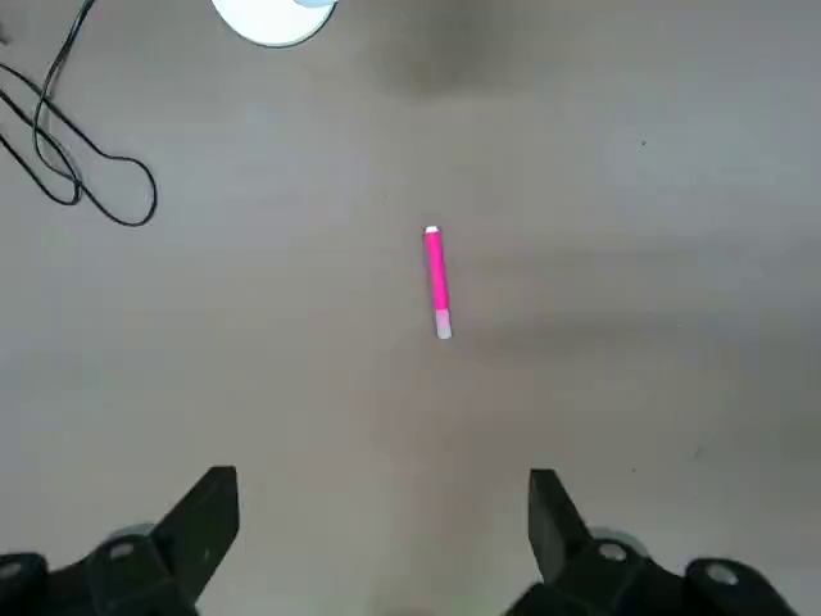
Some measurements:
Prompt: If the end effector wanted to touch the pink pen, how should it shift along each of its own axes (m)?
Response: 0.030 m to the right / 0.038 m up / 0.435 m forward

